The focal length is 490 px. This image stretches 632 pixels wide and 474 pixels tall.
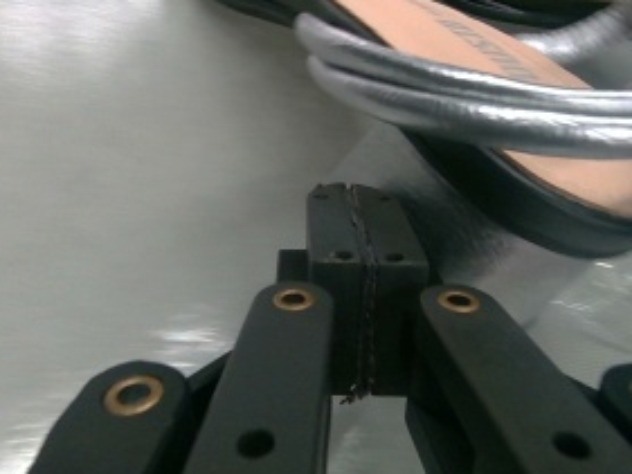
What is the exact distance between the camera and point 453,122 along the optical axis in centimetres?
8.8

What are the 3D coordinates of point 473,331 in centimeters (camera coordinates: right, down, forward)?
(2.3, 1.4, 7.0)

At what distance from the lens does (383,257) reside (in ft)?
0.287

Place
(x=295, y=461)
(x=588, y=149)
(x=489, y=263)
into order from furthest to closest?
(x=489, y=263), (x=588, y=149), (x=295, y=461)

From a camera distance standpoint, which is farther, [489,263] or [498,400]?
[489,263]

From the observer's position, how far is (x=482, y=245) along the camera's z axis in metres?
0.116

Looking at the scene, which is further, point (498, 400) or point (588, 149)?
point (588, 149)

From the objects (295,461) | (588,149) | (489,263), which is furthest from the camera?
(489,263)

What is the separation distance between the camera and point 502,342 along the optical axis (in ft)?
0.222

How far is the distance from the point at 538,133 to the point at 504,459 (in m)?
0.057

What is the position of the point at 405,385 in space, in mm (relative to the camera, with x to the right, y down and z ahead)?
(17, 27, 90)

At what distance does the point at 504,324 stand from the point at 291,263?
43 mm

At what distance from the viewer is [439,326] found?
0.071 meters

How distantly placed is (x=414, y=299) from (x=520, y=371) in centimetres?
2.7

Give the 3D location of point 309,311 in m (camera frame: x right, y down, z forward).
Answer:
(-0.001, 0.011, 0.075)

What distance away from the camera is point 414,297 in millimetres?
87

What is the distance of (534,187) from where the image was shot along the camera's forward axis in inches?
3.62

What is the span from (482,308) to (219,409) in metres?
0.043

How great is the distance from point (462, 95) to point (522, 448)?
0.060 meters

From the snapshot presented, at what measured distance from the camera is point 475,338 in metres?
0.069

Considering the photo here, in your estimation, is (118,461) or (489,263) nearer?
(118,461)

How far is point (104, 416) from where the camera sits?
56mm

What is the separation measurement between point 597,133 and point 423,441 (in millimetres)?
61
